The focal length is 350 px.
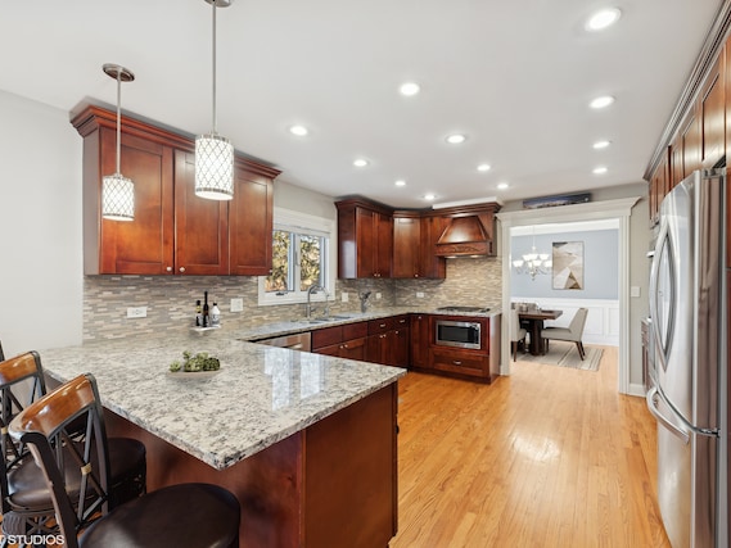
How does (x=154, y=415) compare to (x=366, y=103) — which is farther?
(x=366, y=103)

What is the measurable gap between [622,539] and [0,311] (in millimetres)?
3543

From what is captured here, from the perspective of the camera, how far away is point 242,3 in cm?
136

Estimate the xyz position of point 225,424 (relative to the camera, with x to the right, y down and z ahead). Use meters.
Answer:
(-0.43, 0.46, 1.07)

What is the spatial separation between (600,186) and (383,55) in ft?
11.3

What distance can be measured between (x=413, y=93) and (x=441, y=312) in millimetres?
3154

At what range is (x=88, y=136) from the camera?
7.37ft

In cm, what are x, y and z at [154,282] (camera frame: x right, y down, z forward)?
(-160, 7, 267)

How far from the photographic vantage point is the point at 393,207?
511 cm

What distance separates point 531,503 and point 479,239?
3175 millimetres

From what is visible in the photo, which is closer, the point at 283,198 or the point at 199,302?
the point at 199,302

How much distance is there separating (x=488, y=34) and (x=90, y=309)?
111 inches

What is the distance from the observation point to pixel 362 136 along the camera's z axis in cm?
261

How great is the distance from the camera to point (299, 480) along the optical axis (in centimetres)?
114

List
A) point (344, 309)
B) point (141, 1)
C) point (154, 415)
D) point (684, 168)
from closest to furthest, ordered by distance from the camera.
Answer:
point (154, 415), point (141, 1), point (684, 168), point (344, 309)

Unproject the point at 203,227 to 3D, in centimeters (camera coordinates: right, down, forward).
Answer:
(-123, -35, 267)

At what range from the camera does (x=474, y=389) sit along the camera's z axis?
4.06 m

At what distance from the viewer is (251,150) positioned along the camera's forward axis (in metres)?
2.89

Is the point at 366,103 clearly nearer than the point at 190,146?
Yes

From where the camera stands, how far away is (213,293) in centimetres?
310

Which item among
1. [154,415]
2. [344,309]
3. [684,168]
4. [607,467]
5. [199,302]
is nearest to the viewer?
[154,415]

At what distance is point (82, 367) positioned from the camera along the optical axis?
5.81 feet

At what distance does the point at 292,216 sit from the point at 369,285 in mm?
1706
